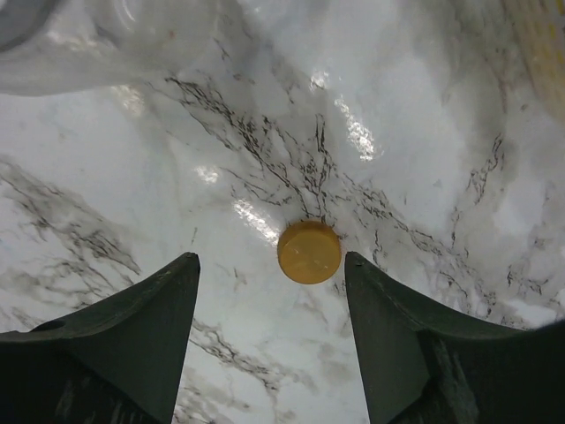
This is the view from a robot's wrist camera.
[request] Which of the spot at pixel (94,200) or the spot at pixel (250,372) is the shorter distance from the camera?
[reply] the spot at pixel (94,200)
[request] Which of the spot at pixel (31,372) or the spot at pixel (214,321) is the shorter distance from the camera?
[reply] the spot at pixel (31,372)
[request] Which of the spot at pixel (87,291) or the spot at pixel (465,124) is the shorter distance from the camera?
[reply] the spot at pixel (465,124)
